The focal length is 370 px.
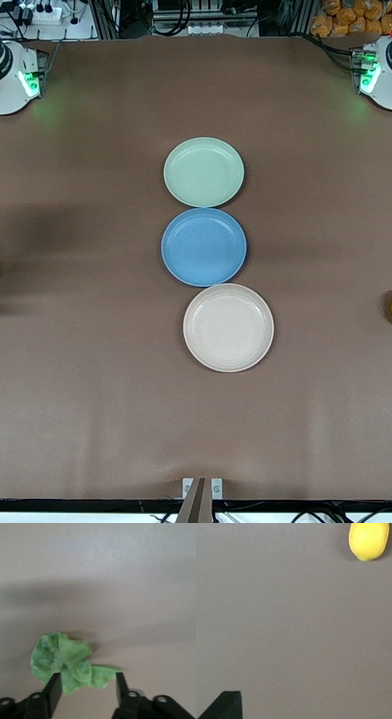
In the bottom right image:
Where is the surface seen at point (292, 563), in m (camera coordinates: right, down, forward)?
(-0.002, -0.099, 0.651)

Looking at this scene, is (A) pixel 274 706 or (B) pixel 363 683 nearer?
(B) pixel 363 683

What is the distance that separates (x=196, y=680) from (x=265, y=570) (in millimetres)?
248

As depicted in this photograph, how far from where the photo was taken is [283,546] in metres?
0.646

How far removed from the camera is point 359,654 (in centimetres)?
66.6

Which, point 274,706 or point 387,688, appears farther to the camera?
point 274,706

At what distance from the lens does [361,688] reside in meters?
0.683

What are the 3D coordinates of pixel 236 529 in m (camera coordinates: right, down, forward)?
(-0.097, -0.158, 0.658)

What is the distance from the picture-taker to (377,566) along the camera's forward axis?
2.018 feet

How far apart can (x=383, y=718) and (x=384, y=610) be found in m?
0.203

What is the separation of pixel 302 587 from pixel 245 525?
144mm

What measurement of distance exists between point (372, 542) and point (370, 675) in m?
0.248

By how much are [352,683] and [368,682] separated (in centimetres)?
3.0

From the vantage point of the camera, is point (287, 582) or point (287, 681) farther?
point (287, 681)

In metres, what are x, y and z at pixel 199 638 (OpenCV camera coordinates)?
(-0.166, 0.029, 0.733)

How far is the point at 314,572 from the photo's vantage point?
0.646 m

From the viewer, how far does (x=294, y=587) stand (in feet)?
2.171

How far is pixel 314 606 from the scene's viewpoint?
2.174 feet

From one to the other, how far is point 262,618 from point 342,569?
169 mm

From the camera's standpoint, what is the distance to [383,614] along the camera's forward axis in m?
0.636

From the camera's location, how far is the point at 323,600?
65.5 cm
